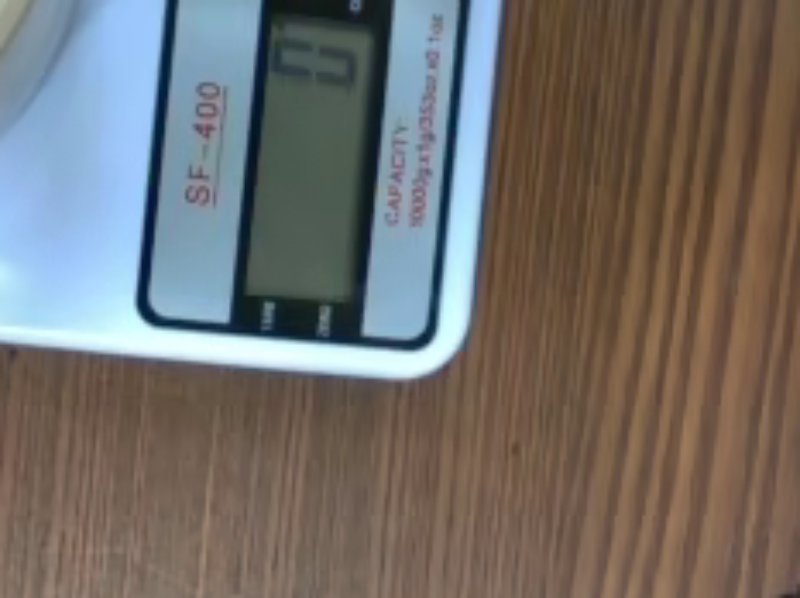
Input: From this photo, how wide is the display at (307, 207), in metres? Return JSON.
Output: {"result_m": 0.020}
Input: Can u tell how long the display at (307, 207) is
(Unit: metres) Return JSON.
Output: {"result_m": 0.051}
